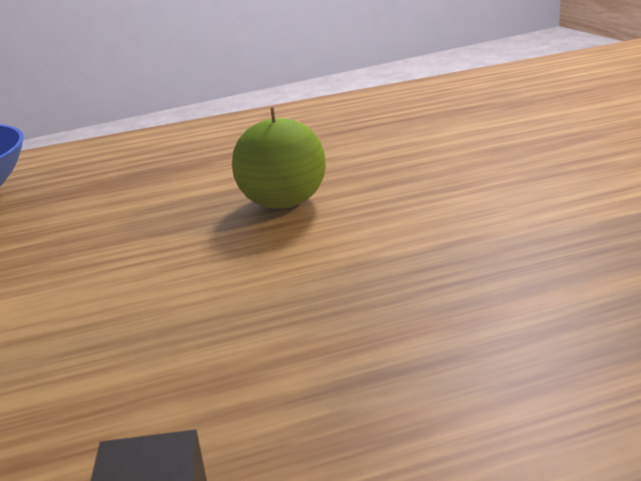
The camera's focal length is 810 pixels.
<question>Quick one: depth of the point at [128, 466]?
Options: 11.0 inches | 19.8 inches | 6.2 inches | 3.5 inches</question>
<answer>11.0 inches</answer>
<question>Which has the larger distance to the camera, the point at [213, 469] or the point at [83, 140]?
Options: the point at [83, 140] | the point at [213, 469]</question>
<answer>the point at [83, 140]</answer>
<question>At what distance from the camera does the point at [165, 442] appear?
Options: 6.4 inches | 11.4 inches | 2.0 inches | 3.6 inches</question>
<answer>11.4 inches</answer>
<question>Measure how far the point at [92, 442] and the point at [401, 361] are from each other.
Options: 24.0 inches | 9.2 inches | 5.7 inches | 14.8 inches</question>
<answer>5.7 inches</answer>
